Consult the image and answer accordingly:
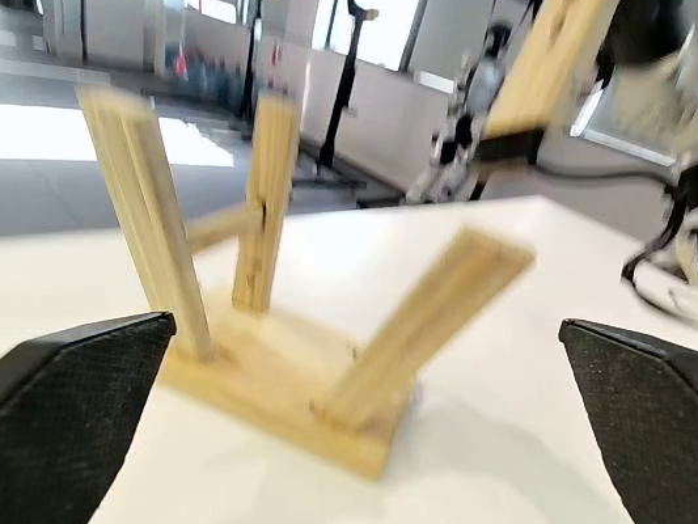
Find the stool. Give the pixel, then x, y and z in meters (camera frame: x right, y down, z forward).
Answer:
(312, 342), at (-0.036, 0.079, 0.387)

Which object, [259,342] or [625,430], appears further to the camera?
[259,342]

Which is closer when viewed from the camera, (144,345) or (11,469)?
(11,469)

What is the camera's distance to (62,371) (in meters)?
0.067

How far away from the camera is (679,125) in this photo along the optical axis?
299 mm

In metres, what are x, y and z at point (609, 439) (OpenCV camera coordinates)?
(0.052, 0.035, 0.074)

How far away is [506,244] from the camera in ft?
0.565

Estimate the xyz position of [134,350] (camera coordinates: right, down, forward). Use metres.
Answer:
(-0.045, 0.019, 0.086)

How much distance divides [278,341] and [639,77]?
0.361 meters

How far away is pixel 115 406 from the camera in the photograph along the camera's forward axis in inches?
3.15

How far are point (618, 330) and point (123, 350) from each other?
10.1cm

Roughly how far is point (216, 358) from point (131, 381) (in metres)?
0.264

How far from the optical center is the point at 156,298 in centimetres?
27.5

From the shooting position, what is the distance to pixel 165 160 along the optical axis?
0.212 meters

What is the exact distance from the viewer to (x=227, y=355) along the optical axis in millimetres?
342

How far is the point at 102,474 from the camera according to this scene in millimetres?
77
